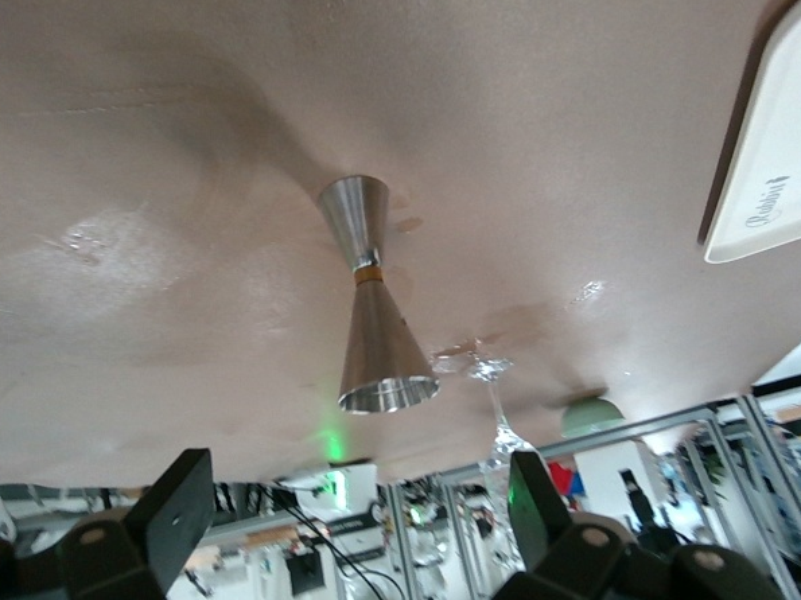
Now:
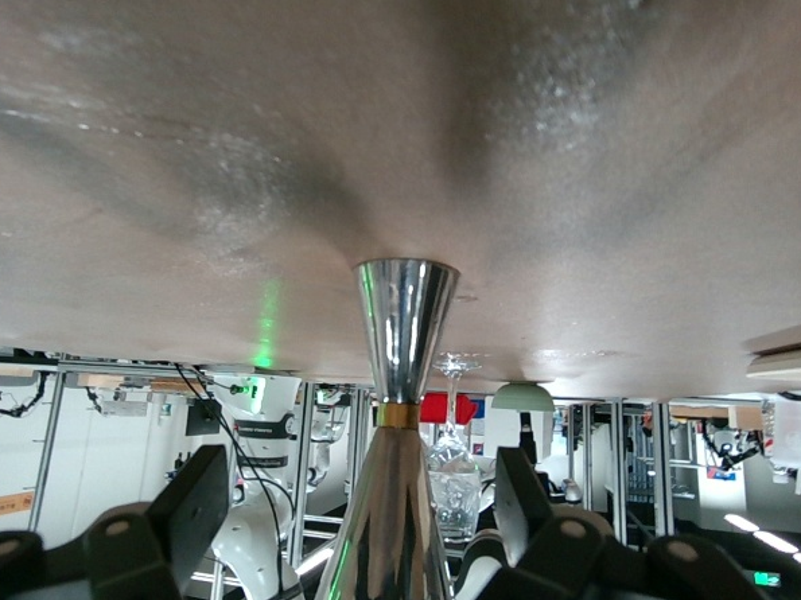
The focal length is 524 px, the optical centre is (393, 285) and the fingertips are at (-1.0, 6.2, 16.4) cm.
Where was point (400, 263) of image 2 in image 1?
[343, 182]
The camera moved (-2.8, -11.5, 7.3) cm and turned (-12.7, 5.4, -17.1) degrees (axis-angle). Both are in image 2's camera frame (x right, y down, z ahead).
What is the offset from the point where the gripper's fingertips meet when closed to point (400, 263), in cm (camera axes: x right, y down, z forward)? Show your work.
Match in image 1: (343, 182)
Lens distortion: small
With the camera's turn undone = (343, 182) rotated by (12.7, -5.4, 17.1) degrees = (341, 34)
Parallax in y = 34 - 263 = -229 px
Pixels from centre = 34 - 285 = -251 px
Depth = (focal length × move down - pixels from centre × move ahead) / parallax = (524 × (-11.5) - (-251) × 7.3) / (-229) = (-6026 - (-1832.3)) / (-229) = -4193.7 / (-229) = 18.3 cm
Right of the camera = (x - centre x) × depth / focal length = (400 - 393) × 18.3 / 524 = 0.2 cm
Down from the camera = (y - centre y) × depth / focal length = (263 - 285) × 18.3 / 524 = -0.8 cm
Offset = (right, down, depth) - fingertips = (0.2, -0.8, 18.3) - (-1.0, 6.2, 16.4) = (1.2, -7.0, 1.9) cm
Between the fingers? no
